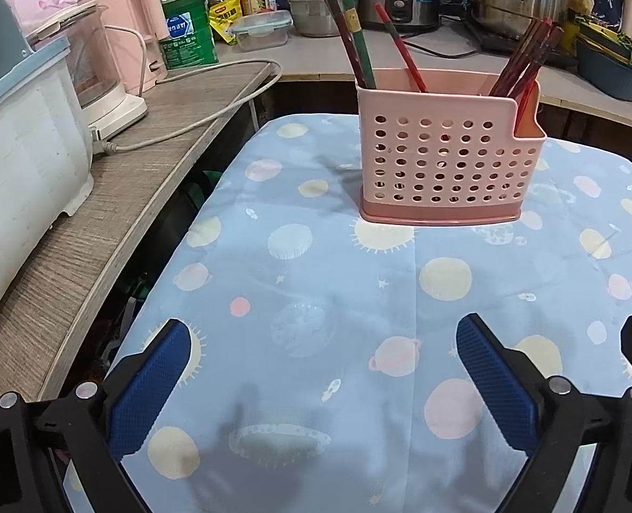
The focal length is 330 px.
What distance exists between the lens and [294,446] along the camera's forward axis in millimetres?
214

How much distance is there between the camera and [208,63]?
0.61 meters

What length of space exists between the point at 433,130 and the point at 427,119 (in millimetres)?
11

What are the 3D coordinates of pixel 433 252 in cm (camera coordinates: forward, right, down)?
(30.7, 11.4, -0.2)

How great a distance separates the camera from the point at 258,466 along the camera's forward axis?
20.6 cm

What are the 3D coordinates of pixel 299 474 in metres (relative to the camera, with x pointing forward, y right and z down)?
(0.201, -0.012, 0.159)

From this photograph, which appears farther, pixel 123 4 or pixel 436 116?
pixel 123 4

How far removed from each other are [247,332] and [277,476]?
126 millimetres

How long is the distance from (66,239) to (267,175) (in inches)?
10.27

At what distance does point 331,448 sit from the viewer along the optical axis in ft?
0.69

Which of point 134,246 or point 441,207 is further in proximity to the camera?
point 441,207

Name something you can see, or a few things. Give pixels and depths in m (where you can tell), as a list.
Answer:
- blender (106,62): 0.413 m
- pink perforated utensil holder (448,153): 0.264 m
- blue planet-print tablecloth (346,303): 0.285 m
- power cord (190,129)

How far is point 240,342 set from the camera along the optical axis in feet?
0.89

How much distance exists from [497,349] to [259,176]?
0.37m

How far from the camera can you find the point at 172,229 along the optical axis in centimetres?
53.8

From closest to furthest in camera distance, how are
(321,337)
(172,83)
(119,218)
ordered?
(321,337) < (119,218) < (172,83)

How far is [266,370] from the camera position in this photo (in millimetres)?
254

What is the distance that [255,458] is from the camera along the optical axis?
0.689 feet
